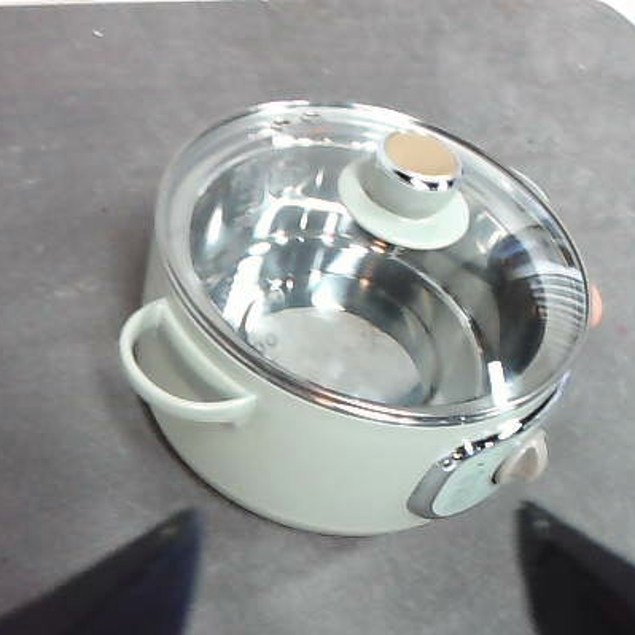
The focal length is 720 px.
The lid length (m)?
~0.232 m.
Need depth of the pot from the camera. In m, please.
~0.510 m.
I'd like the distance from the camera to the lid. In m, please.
~0.513 m.
